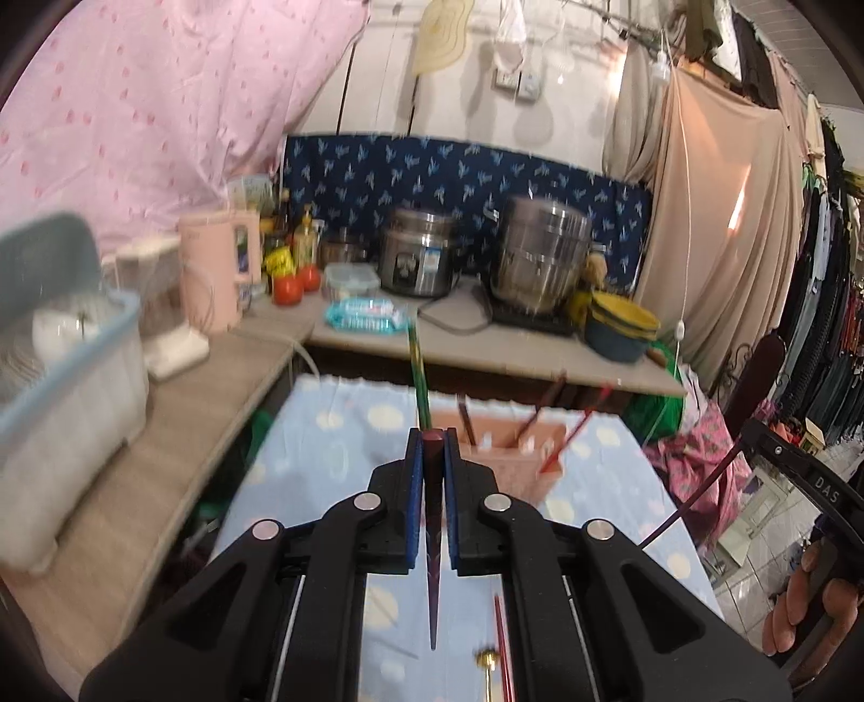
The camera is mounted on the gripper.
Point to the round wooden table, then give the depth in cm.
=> not visible
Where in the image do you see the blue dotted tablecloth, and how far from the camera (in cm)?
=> (x=335, y=459), 44.4 cm
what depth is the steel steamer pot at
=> about 85.1 cm
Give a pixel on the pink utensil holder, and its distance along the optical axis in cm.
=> (x=508, y=454), 32.3 cm
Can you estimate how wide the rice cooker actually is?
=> about 22.8 cm
